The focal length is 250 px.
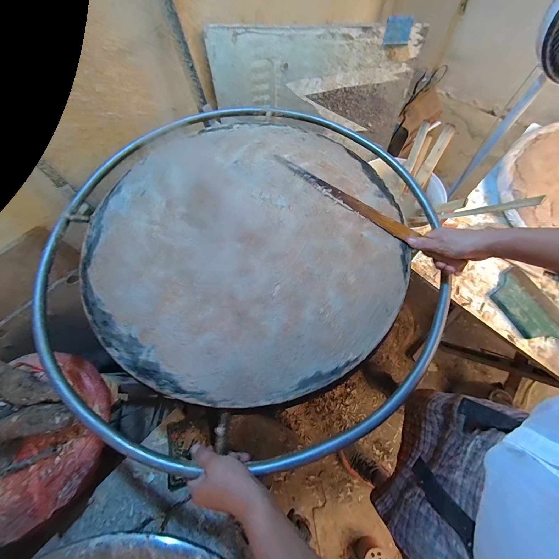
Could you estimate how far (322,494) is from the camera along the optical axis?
1051 millimetres

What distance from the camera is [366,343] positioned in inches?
16.83

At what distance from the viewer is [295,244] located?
0.50 metres

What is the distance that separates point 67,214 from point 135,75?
40.1 centimetres

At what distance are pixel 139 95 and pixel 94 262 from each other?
1.635 feet

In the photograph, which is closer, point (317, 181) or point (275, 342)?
point (275, 342)

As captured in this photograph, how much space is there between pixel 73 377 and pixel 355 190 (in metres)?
0.74

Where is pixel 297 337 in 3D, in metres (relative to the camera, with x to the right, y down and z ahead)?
(0.031, 0.098, 0.429)

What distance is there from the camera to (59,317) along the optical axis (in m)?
0.86

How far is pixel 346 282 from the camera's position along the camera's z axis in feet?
1.53

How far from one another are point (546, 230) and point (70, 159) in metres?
1.00

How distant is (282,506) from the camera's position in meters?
1.01

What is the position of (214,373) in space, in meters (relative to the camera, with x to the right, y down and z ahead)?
(-0.102, 0.149, 0.402)

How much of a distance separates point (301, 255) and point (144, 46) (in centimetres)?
66.8

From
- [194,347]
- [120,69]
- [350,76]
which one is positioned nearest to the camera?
[194,347]

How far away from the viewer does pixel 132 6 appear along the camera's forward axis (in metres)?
0.57

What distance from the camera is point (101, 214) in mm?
535

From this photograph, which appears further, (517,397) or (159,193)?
(517,397)

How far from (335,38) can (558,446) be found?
93.3 centimetres

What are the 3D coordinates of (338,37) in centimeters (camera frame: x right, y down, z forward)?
(16.1, -65.6, 69.0)

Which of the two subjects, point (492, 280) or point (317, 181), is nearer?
point (317, 181)

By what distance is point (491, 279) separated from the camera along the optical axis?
66.6cm

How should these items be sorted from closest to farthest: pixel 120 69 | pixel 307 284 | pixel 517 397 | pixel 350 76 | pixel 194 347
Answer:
pixel 194 347 < pixel 307 284 < pixel 120 69 < pixel 350 76 < pixel 517 397
